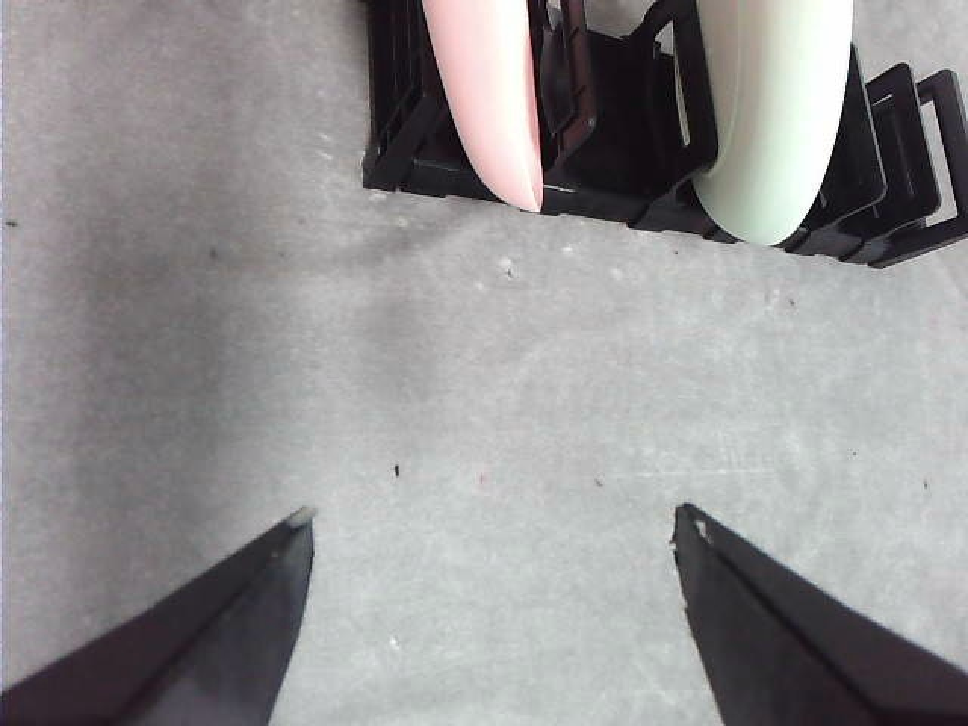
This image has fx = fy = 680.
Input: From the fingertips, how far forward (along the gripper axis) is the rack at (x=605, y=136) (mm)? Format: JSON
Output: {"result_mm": 312}
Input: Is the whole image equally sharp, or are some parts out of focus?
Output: The gripper fingers are blurry
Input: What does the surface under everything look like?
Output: It is a mottled grey surface with small dark specks and light marks.
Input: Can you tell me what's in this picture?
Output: Two dark gripper fingers reach over a grey surface toward a black rack holding a pink item and a pale green item, which look like plates or dishes.
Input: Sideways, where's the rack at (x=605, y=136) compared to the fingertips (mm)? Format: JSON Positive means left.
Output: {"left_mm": -62}
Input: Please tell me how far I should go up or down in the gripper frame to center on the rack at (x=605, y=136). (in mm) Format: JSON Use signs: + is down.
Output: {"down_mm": -55}
